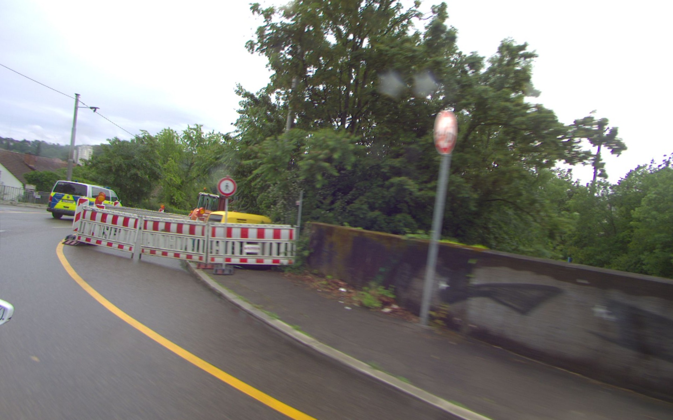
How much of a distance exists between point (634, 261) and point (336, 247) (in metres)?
46.7

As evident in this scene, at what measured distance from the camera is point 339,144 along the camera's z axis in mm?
8213

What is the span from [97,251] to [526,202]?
11547 mm

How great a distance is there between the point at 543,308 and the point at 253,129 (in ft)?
33.6

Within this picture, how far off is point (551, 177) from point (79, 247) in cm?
1713

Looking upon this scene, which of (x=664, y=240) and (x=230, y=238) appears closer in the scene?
(x=230, y=238)

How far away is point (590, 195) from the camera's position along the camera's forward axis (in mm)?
45617

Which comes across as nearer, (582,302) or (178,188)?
(582,302)

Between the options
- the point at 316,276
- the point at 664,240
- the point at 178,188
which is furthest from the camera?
the point at 178,188

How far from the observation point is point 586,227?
4779cm

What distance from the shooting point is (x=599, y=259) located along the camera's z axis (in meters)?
44.3

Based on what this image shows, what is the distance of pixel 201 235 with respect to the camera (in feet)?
27.9

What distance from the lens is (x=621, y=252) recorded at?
43276 mm

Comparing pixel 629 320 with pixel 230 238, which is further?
pixel 230 238

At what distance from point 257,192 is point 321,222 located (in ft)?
13.3

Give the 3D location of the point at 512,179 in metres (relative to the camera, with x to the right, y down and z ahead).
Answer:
(4.74, -1.05, 9.36)

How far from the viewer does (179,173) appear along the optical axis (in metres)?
51.4

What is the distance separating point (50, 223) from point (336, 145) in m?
14.5

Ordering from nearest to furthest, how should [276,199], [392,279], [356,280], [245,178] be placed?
[392,279]
[356,280]
[276,199]
[245,178]

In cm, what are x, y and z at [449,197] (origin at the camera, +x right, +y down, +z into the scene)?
(369, -69, 1148)

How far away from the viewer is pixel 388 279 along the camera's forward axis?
6149 mm

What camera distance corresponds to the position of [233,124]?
12.7 meters

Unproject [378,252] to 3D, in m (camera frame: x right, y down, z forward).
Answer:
(0.76, 0.59, 6.45)
